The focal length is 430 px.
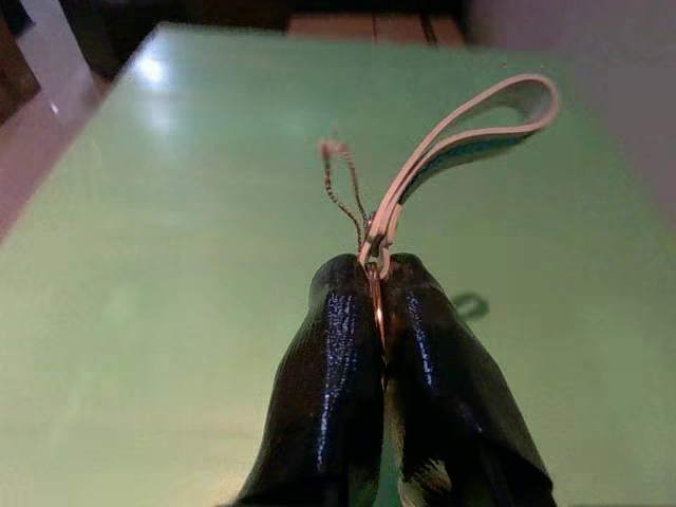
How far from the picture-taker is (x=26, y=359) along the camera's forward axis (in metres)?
0.204

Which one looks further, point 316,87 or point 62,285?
point 316,87

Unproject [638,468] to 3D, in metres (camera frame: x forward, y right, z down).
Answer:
(0.181, 0.126, 0.091)

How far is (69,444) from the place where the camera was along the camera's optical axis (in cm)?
18.0

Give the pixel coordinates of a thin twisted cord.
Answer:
(341, 181)

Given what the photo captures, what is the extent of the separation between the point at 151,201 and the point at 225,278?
0.283 feet

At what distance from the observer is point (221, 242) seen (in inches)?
10.13

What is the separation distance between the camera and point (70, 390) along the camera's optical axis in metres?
0.195

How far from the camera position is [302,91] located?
1.255 feet

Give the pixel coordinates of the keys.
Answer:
(373, 248)

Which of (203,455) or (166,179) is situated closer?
(203,455)

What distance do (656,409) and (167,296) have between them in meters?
0.246

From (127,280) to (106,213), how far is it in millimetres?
60

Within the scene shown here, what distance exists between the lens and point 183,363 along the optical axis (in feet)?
0.670

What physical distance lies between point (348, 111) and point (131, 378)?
263 mm

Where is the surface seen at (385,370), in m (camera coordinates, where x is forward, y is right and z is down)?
(0.074, 0.008, 0.020)

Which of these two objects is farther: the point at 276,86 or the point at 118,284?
the point at 276,86

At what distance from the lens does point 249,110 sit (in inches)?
14.12

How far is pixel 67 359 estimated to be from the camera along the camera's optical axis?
204 millimetres
